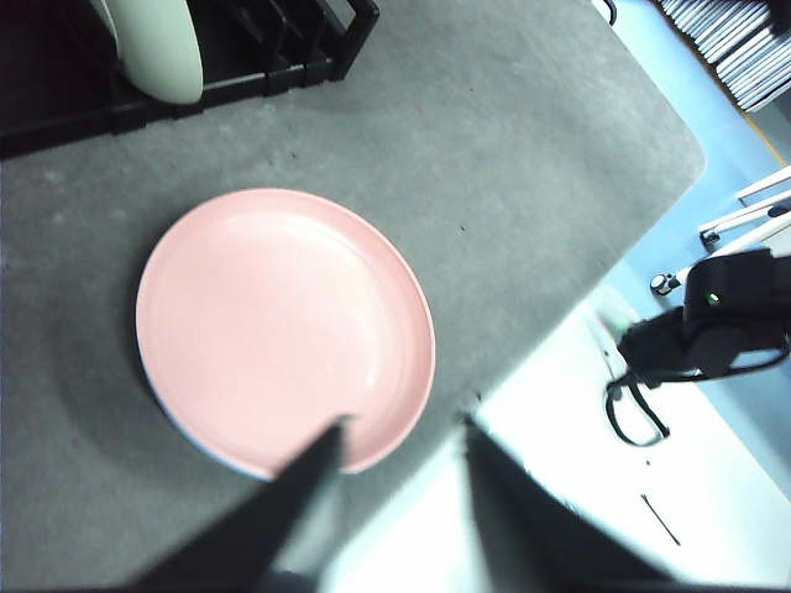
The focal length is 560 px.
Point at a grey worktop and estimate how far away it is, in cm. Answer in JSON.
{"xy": [519, 185], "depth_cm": 59.6}
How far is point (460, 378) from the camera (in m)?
0.46
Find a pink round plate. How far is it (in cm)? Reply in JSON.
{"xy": [286, 326], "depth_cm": 39.0}
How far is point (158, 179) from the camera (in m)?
0.40
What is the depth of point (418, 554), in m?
0.38
